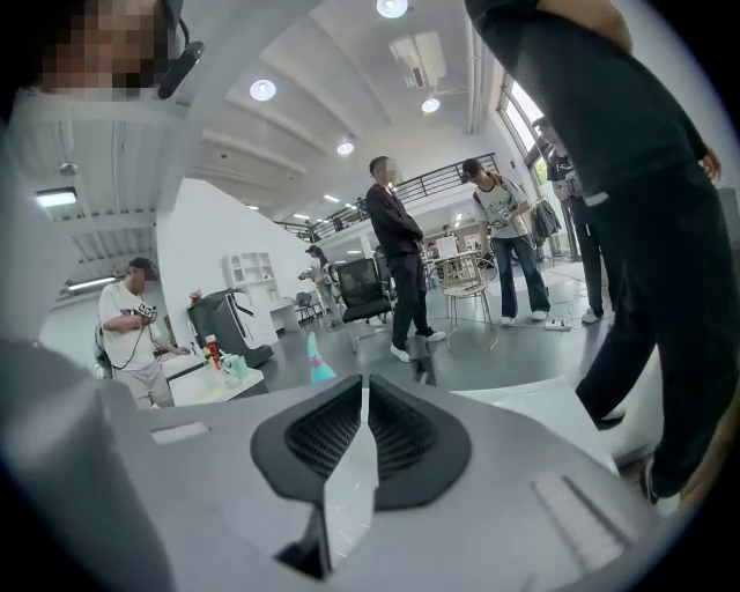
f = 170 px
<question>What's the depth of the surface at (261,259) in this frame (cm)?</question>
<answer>356.5 cm</answer>
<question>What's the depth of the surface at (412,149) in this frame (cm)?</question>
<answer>521.7 cm</answer>
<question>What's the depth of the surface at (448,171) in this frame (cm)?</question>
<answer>494.9 cm</answer>
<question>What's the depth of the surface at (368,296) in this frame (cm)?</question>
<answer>203.2 cm</answer>
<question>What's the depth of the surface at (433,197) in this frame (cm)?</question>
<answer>514.3 cm</answer>
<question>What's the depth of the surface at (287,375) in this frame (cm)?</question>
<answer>162.7 cm</answer>
